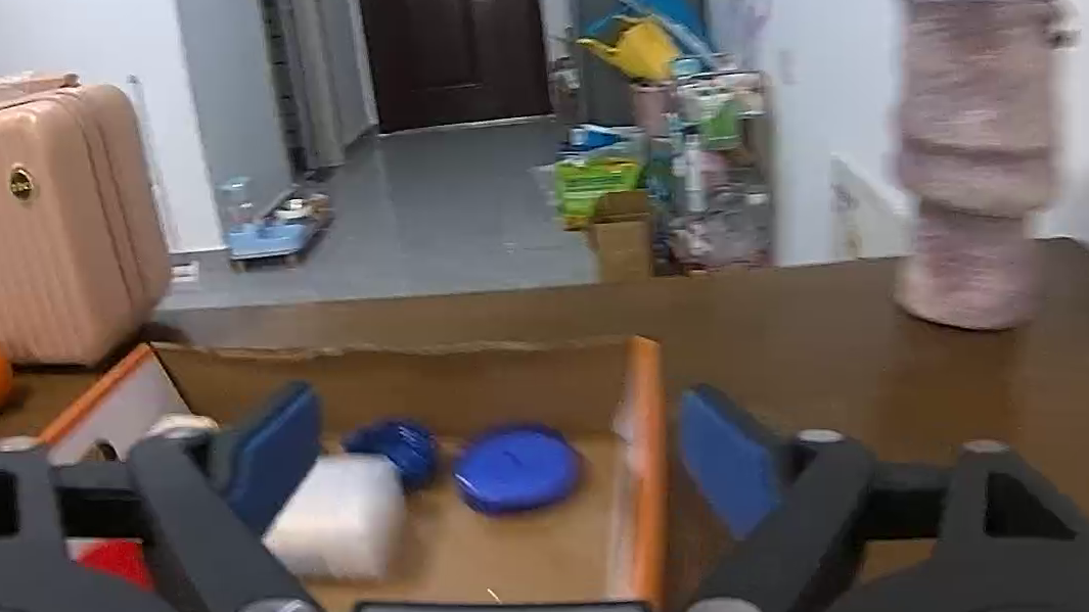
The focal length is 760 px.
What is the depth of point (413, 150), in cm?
445.1
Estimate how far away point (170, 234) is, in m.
2.869
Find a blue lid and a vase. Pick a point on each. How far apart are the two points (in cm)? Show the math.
Blue lid: pixel (515, 469), depth ≈ 39.2 cm
Vase: pixel (982, 100), depth ≈ 41.2 cm
Offset in the image plane ≈ 36.4 cm
Depth offset = 41.2 - 39.2 = 2.0 cm
Total distance = √(offset in the image plane² + depth offset²) = √(36.4² + 2.0²) = 36.5 cm
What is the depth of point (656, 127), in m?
2.519
